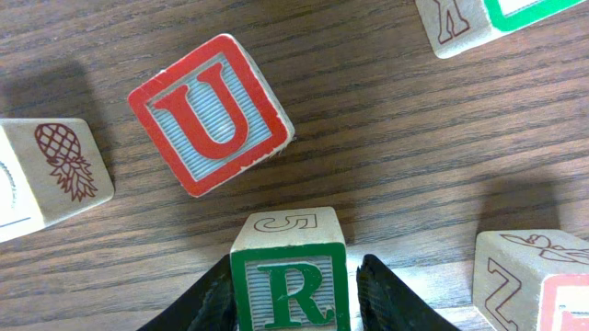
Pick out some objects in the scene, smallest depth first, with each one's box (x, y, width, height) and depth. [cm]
- red letter block: [129, 34, 165, 163]; 7.0 cm
- white wooden toy block: [231, 208, 119, 123]; 7.5 cm
- white wooden toy block: [473, 230, 116, 101]; 8.0 cm
- white wooden toy block: [0, 119, 114, 123]; 8.2 cm

